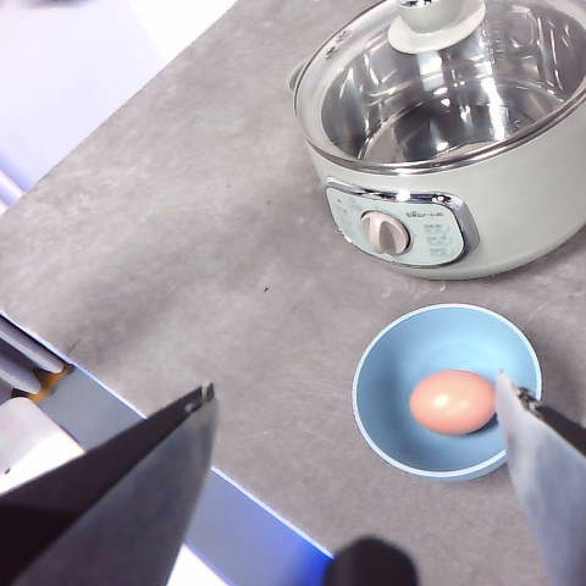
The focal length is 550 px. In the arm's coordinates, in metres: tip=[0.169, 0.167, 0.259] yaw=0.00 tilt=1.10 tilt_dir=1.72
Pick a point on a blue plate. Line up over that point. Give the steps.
Blue plate: at (388, 368)
Where the gripper would land: below the picture
Error right in the picture ≈ -0.038 m
Error up in the picture ≈ 0.148 m
Picture right, in the arm's axes = (cos(yaw), sin(yaw)) = (cos(0.00), sin(0.00)) = (1.000, 0.000)
Picture up, in the arm's axes = (-sin(yaw), cos(yaw)) = (0.000, 1.000)
Move = error right × picture right + error up × picture up = -0.038 × (1.000, 0.000) + 0.148 × (0.000, 1.000) = (-0.038, 0.148) m
Target = tip + move = (0.169, 0.167) + (-0.038, 0.148) = (0.131, 0.315) m
Length of the move = √((-0.038)² + 0.148²) = 0.153 m
Lined up already (within 0.02 m)? 0.153 ≥ 0.02, so no
